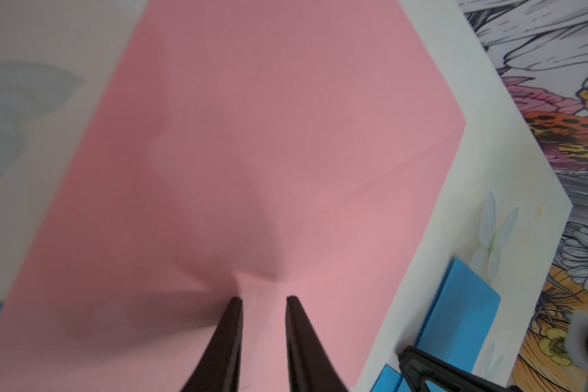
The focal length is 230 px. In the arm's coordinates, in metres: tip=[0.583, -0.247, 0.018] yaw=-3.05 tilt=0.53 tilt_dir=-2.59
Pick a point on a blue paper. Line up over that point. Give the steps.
Blue paper: pixel (461, 317)
Spot straight below the gripper: (258, 296)
Gap right in the image ≈ 0.234 m
Gap up in the image ≈ -0.117 m
Image right, in the arm's axes = (cos(yaw), sin(yaw)) = (cos(-3.05), sin(-3.05)) = (-0.996, -0.091)
Image up, in the arm's axes = (-sin(yaw), cos(yaw)) = (0.091, -0.996)
Move = gap right * image right + gap up * image up = 0.234 * (-0.996, -0.091) + (-0.117) * (0.091, -0.996) = (-0.244, 0.095) m
Target = tip + move = (0.583, -0.247) + (-0.244, 0.095) = (0.339, -0.152) m
Distance to move = sqrt((-0.244)^2 + 0.095^2) = 0.262 m
Lined up before moving (within 0.02 m)? 0.262 >= 0.02, so no
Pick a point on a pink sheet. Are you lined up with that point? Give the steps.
Pink sheet: pixel (254, 179)
Spot straight below the gripper: (258, 296)
Gap right in the image ≈ 0.000 m
Gap up in the image ≈ 0.050 m
Image right, in the arm's axes = (cos(yaw), sin(yaw)) = (cos(-3.05), sin(-3.05)) = (-0.996, -0.091)
Image up, in the arm's axes = (-sin(yaw), cos(yaw)) = (0.091, -0.996)
Move = gap right * image right + gap up * image up = 0.000 * (-0.996, -0.091) + 0.050 * (0.091, -0.996) = (0.005, -0.050) m
Target = tip + move = (0.583, -0.247) + (0.005, -0.050) = (0.588, -0.297) m
Distance to move = sqrt(0.005^2 + (-0.050)^2) = 0.050 m
Lined up (within 0.02 m)? 0.050 >= 0.02, so no
